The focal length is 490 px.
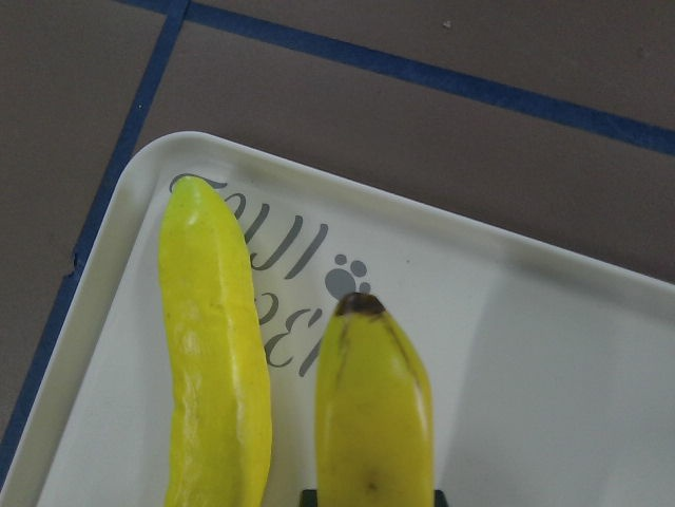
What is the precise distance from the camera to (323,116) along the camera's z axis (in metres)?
0.220

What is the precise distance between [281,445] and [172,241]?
3.80 inches

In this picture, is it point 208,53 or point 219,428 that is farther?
point 208,53

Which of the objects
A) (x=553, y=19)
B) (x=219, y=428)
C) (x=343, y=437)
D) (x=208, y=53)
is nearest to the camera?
(x=343, y=437)

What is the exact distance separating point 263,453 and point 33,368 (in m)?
0.127

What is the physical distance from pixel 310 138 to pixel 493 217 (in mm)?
86

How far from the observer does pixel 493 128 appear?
0.205m

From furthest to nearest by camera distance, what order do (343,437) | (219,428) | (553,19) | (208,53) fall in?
(208,53) > (553,19) > (219,428) > (343,437)

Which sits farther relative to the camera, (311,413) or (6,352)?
(6,352)

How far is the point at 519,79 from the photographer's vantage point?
0.672ft

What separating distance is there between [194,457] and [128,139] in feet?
0.493

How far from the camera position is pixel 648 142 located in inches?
7.60

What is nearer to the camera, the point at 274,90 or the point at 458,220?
the point at 458,220

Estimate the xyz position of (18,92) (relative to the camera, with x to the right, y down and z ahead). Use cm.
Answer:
(-16.5, -8.5, 25.2)

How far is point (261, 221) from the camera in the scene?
8.61 inches

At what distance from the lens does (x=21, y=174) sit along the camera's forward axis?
0.810ft

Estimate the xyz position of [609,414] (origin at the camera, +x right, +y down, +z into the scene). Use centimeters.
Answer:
(10.2, 5.9, 18.4)

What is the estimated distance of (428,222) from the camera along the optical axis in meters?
0.201

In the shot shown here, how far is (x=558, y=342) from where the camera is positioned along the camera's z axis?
19.0cm

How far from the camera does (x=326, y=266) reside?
8.29 inches

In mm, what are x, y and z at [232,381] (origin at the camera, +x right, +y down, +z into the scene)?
(-39, 47, 183)

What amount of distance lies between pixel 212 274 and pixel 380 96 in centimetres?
10.5

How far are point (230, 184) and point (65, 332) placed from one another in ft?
0.331
